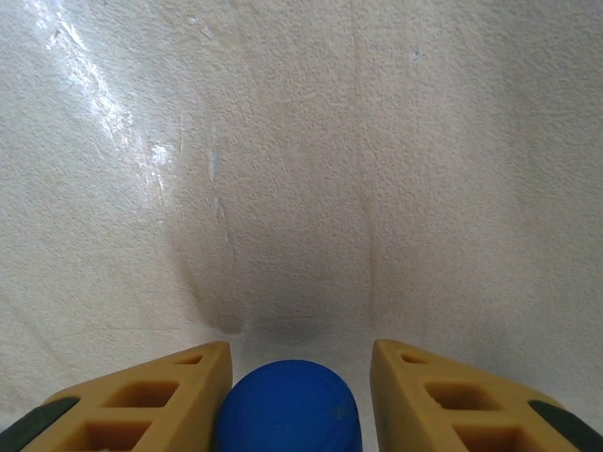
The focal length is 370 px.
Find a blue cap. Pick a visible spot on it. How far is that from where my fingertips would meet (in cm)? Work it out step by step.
Where the fingertips would meet: pixel (302, 357), depth ≈ 9.4 cm
Blue cap: pixel (287, 408), depth ≈ 7.5 cm
Ahead = object depth - fingertip depth = 7.5 - 9.4 = -1.9 cm
Right of the fingertips ≈ -0.3 cm
Down from the fingertips ≈ 0.4 cm
Total distance = √(ahead² + right² + down²) = √((-1.9)² + (-0.3)² + 0.4²) = 2.0 cm
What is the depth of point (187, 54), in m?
0.066
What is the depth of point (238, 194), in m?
0.079
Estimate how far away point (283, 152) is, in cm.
7.5
